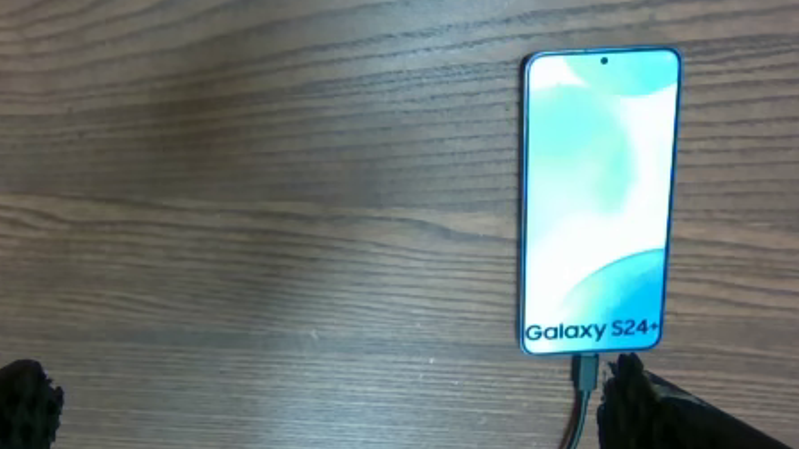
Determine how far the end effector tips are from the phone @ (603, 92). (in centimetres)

23.6 cm

